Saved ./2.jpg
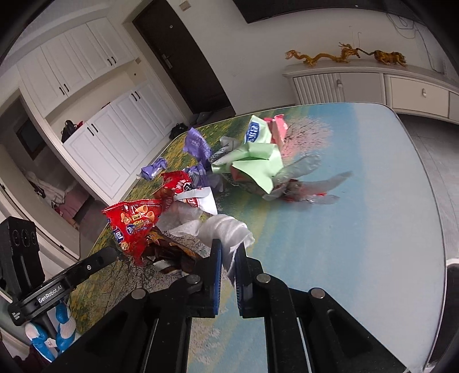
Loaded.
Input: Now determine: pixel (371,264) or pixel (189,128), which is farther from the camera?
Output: pixel (189,128)
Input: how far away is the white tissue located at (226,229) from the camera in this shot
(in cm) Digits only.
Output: 11.9
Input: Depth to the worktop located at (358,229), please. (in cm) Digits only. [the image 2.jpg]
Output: 11.8
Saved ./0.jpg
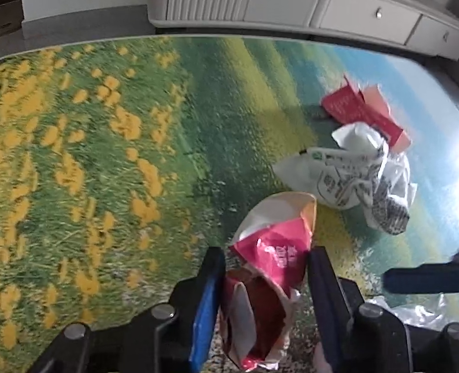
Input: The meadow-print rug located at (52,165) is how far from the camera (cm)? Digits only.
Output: 17.4
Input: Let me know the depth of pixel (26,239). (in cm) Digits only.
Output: 14.4
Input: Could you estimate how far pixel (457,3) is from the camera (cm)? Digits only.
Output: 126.8
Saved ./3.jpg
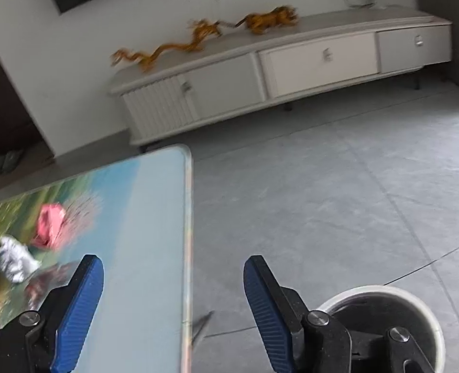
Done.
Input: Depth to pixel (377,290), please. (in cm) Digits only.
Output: 41.4
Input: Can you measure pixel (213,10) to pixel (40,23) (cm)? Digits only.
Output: 86.6
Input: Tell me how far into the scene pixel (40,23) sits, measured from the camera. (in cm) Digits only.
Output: 106.7
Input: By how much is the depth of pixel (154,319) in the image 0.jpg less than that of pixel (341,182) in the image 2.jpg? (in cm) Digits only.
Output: 8.0
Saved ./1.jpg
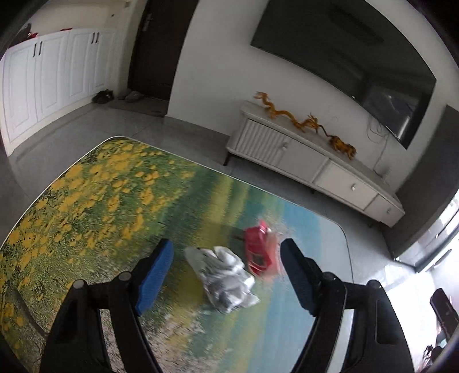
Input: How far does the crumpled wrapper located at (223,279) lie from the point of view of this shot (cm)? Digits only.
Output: 15.8
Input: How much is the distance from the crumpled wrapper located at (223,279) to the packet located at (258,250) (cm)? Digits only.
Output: 7.6
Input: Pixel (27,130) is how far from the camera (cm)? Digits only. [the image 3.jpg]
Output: 198.8
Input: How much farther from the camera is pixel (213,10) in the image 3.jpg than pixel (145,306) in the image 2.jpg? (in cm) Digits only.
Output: 115.3
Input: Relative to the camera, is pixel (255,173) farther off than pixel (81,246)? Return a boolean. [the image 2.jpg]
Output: False
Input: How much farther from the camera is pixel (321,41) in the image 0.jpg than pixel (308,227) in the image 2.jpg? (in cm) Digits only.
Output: 115.9
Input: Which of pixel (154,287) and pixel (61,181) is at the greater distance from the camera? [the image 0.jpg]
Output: pixel (61,181)
